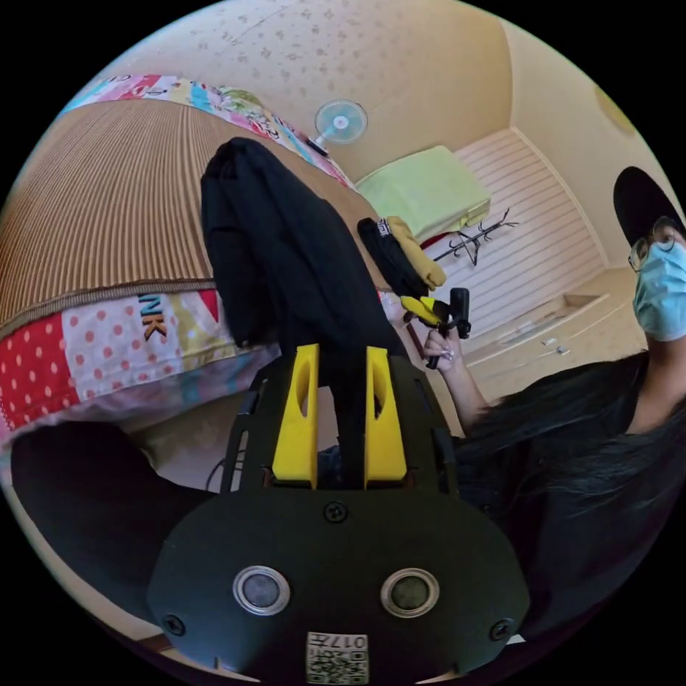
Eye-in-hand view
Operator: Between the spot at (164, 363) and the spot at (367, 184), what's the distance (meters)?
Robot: Going straight from the spot at (164, 363) to the spot at (367, 184) covers 3.180 m.
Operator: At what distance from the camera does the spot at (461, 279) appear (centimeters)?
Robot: From the lens, the spot at (461, 279) is about 273.6 cm away.
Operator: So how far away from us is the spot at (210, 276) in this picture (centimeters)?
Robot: From where the picture was taken, the spot at (210, 276) is about 27.5 cm away.
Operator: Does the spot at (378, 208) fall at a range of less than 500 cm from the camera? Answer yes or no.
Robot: Yes
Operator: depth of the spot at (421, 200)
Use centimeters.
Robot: The spot at (421, 200) is at a depth of 222.3 cm.
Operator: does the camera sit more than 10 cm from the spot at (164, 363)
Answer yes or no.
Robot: Yes
